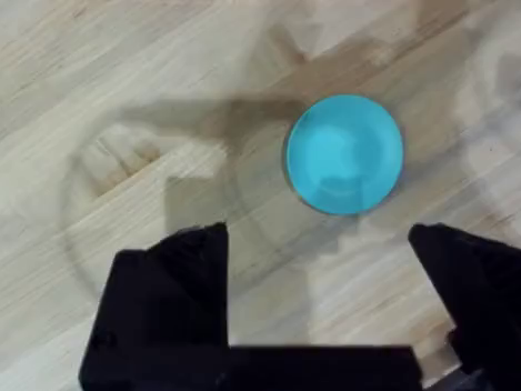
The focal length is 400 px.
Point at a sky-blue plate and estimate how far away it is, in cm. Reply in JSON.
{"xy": [346, 146], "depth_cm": 39.3}
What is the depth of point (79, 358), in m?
0.402
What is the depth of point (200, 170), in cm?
39.0
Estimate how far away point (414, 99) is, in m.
0.398
